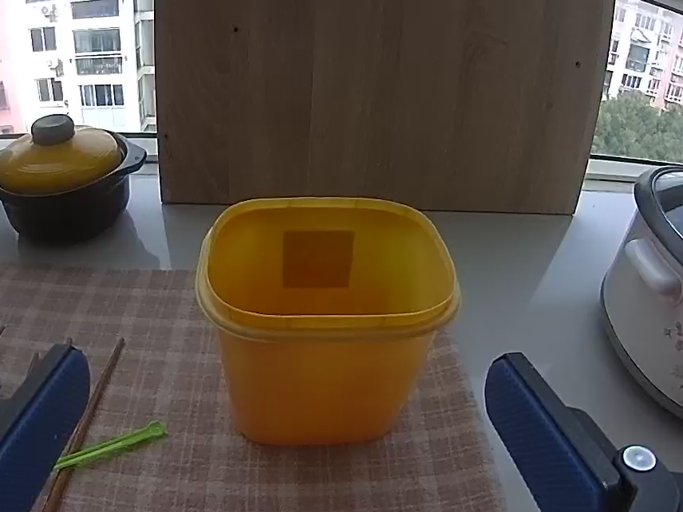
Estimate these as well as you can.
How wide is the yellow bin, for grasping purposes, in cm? 12 cm
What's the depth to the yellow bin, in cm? 23 cm
